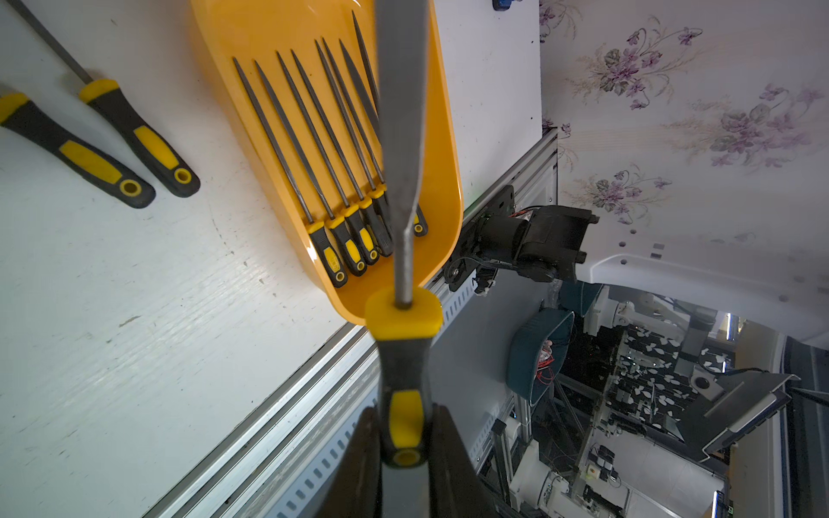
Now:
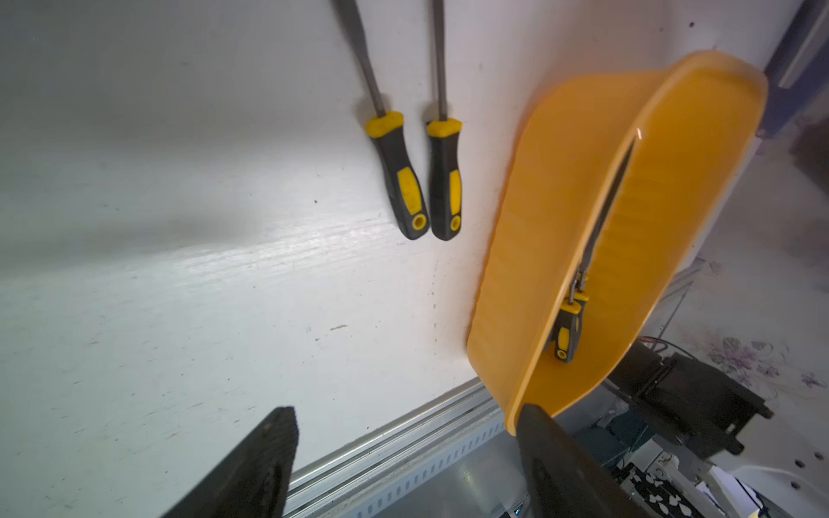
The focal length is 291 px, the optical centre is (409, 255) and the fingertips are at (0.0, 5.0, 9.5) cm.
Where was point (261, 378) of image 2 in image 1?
[60, 402]
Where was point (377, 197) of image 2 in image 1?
[75, 184]
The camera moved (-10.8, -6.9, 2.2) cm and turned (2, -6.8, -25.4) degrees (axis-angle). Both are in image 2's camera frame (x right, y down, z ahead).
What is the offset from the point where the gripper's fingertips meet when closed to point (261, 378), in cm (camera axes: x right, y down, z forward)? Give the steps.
Match in image 1: (60, 402)
Lens distortion: small
With the camera's turn undone = (60, 402) rotated by (-2, 6.8, 25.4) degrees = (105, 256)
Parallax in x = 105 - 261 = -156 px
Pixels from centre = 105 - 409 = -304 px
Depth = (focal length · move right - pixels from centre · move ahead) / parallax = (291 · (-10.8) - (-304) · 2.2) / (-156) = (-3142.8 - (-668.8)) / (-156) = -2474 / (-156) = 15.9 cm
Right of the camera ≈ -8.2 cm
Down from the camera ≈ 6.3 cm
Offset = (right, down, depth) - fingertips = (-8.2, 6.3, 15.9) - (0.0, 5.0, 9.5) = (-8.2, 1.3, 6.4) cm
If I closed now, would that point be between the fingertips? no
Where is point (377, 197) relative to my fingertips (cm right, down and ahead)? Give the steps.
Match in image 1: (75, 184)
Lens distortion: small
With the camera's turn undone = (75, 184) rotated by (-2, 6.8, 25.4) degrees = (199, 88)
Parallax in x = 199 - 377 = -178 px
Pixels from centre = 199 - 409 = -210 px
Depth = (focal length · move right - pixels from centre · move ahead) / parallax = (291 · (-10.8) - (-210) · 2.2) / (-178) = (-3142.8 - (-462)) / (-178) = -2680.8 / (-178) = 15.1 cm
Right of the camera ≈ -1.7 cm
Down from the camera ≈ -2.8 cm
Offset = (right, down, depth) - fingertips = (-1.7, -2.8, 15.1) - (0.0, 5.0, 9.5) = (-1.7, -7.8, 5.6) cm
If I closed now, would that point be between the fingertips? no
